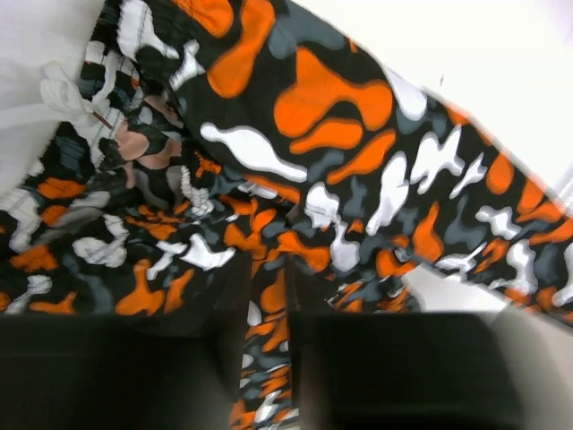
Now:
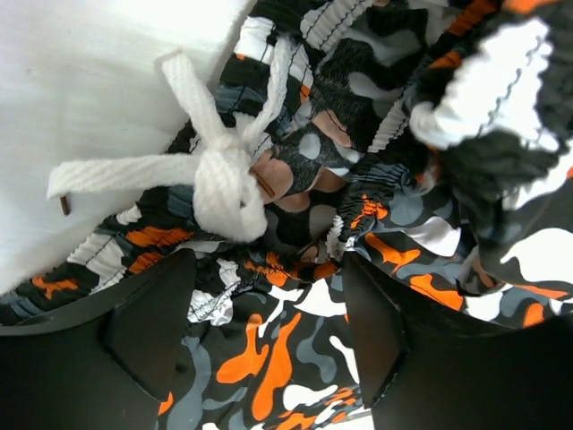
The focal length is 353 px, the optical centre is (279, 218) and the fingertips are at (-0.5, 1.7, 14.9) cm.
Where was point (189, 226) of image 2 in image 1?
[79, 178]
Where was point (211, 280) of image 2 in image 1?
[102, 231]
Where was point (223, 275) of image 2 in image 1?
[110, 227]
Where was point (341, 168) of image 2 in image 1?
[172, 132]
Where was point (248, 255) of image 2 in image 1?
[127, 212]
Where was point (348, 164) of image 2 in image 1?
[176, 128]
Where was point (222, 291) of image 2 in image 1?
[112, 240]
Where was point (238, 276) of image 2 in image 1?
[124, 228]
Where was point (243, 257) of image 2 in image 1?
[123, 214]
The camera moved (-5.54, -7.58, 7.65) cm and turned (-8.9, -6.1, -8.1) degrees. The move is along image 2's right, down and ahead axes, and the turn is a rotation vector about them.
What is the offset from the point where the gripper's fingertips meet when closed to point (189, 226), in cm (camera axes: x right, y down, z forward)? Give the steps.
Match in image 1: (79, 178)
Lens distortion: small
Corrected for the turn = (79, 178) rotated by (8.9, 6.1, 8.1) degrees = (131, 100)
Shift in y = 100 − 226 = -126 px
Pixels from centre = 100 − 218 = -118 px
Depth = (focal length × move down − pixels from centre × move ahead) / shift = (353 × (-7.58) − (-118) × 7.65) / (-126) = (-2675.74 − (-902.7)) / (-126) = -1773.04 / (-126) = 14.1 cm
Right of the camera = (x − centre x) × depth / focal length = (189 − 279) × 14.1 / 353 = -3.6 cm
Down from the camera = (y − centre y) × depth / focal length = (226 − 218) × 14.1 / 353 = 0.3 cm
Offset = (right, down, depth) − fingertips = (-3.6, 0.3, 14.1) − (-0.5, 1.7, 14.9) = (-3.1, -1.4, -0.8) cm
Between the fingers? maybe
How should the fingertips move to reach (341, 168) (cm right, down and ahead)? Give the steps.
Match in image 1: (172, 132)
Lens distortion: small
Corrected for the turn = (172, 132) rotated by (8.9, 6.1, 8.1) degrees = (225, 62)
Shift in x = 225 − 341 = -116 px
Pixels from centre = 225 − 279 = -54 px
Depth = (focal length × move right − pixels from centre × move ahead) / shift = (353 × (-5.54) − (-54) × 7.65) / (-116) = (-1955.62 − (-413.1)) / (-116) = -1542.52 / (-116) = 13.3 cm
Right of the camera = (x − centre x) × depth / focal length = (341 − 279) × 13.3 / 353 = 2.3 cm
Down from the camera = (y − centre y) × depth / focal length = (168 − 218) × 13.3 / 353 = -1.9 cm
Offset = (right, down, depth) − fingertips = (2.3, -1.9, 13.3) − (-0.5, 1.7, 14.9) = (2.8, -3.6, -1.6) cm
Between the fingers? no
